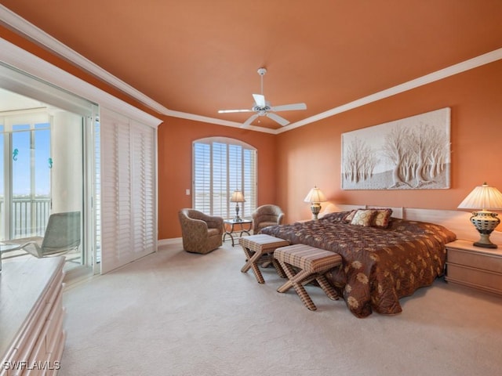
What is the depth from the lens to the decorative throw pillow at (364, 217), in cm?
386.2
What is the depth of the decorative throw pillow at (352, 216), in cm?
423.6
